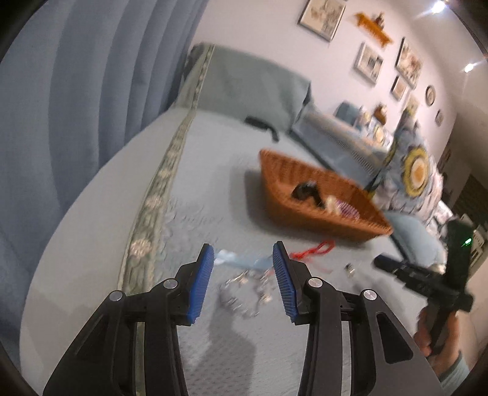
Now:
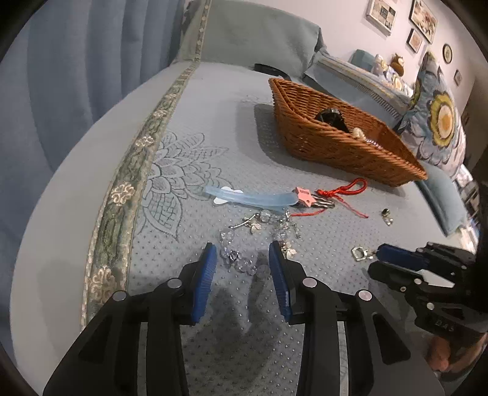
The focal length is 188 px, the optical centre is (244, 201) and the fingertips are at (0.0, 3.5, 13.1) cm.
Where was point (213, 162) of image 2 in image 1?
[211, 229]
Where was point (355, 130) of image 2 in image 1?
[327, 201]
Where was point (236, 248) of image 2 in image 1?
[230, 295]
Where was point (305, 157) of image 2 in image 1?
[285, 223]
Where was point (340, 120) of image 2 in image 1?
[315, 191]
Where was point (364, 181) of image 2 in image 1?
[331, 242]
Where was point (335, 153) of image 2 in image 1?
[308, 223]
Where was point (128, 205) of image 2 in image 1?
[147, 258]
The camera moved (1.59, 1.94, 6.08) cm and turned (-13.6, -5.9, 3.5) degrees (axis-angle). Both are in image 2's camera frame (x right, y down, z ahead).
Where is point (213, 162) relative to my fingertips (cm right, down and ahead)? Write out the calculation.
Same point in image 1: (211, 229)
Lens distortion: too large to triangulate
Depth ≈ 19.1 cm
Right of the camera = (x - centre x) × depth / focal length = (213 - 244) × 19.1 / 188 = -3.1 cm
Down from the camera = (y - centre y) × depth / focal length = (162 - 201) × 19.1 / 188 = -4.0 cm
From the fingertips = (right, down, depth) - fingertips = (-3.1, -4.0, 19.1) - (0.0, 3.5, 13.1) = (-3.1, -7.5, 6.0) cm
Is that point where the fingertips would close? no
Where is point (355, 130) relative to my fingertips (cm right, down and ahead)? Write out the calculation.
Same point in image 1: (327, 201)
Lens distortion: too large to triangulate
Depth ≈ 23.0 cm
Right of the camera ≈ 16.6 cm
Down from the camera ≈ -10.6 cm
From the fingertips = (right, down, depth) - fingertips = (16.6, -10.6, 23.0) - (0.0, 3.5, 13.1) = (16.6, -14.1, 9.9) cm
Is that point where the fingertips would close? no
